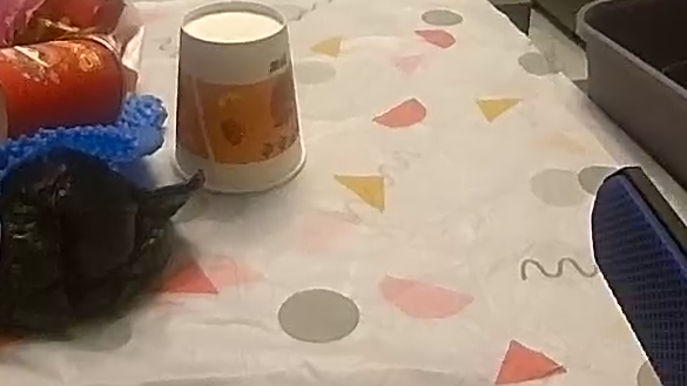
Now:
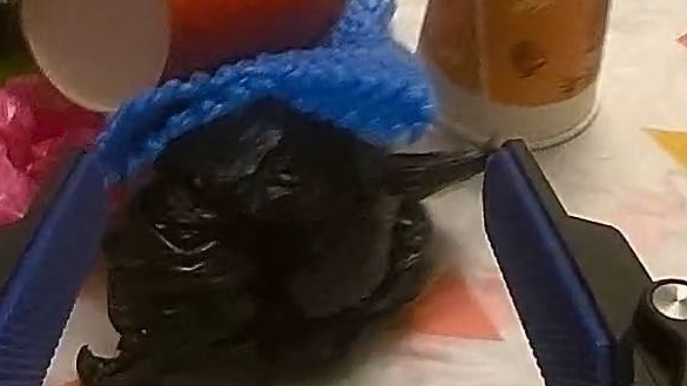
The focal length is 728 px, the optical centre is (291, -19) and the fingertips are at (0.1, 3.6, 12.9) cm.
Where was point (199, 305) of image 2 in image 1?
[28, 265]
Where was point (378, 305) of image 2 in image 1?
[134, 270]
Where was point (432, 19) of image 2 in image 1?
[178, 117]
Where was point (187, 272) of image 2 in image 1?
[20, 239]
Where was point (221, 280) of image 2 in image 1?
[39, 245]
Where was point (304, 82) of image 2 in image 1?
[78, 138]
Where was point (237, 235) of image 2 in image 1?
[47, 221]
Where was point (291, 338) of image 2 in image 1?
[85, 291]
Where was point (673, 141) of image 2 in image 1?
[355, 182]
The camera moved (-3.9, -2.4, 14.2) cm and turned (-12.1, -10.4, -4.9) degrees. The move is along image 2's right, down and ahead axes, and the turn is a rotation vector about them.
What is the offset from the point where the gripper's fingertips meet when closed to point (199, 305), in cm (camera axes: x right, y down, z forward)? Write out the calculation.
Match in image 1: (28, 265)
Lens distortion: too large to triangulate
Depth by eye ~ 14.0 cm
Right of the camera ~ -1.9 cm
Down from the camera ~ 6.7 cm
Offset = (right, down, depth) - fingertips = (-1.9, 6.7, 14.0) - (0.1, 3.6, 12.9) = (-2.0, 3.1, 1.1) cm
Is that point where the fingertips would close? no
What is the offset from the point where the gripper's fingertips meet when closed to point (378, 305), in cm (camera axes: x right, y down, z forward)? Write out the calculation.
Match in image 1: (134, 270)
Lens distortion: significant, but it mostly cancels in the depth
Without the rotation = (134, 270) rotated by (12.1, 10.4, 4.9) degrees = (258, 91)
Shift in y = 91 - 305 = -214 px
Pixels from centre = 91 - (-19) = 110 px
Depth = (focal length * move down - pixels from centre * move ahead) / shift = (728 * (-2.4) - 110 * 14.2) / (-214) = (-1747.2 - 1562) / (-214) = -3309.2 / (-214) = 15.5 cm
Right of the camera ~ 2.0 cm
Down from the camera ~ 7.5 cm
Offset = (right, down, depth) - fingertips = (2.0, 7.5, 15.5) - (0.1, 3.6, 12.9) = (1.9, 3.9, 2.6) cm
Is that point where the fingertips would close? no
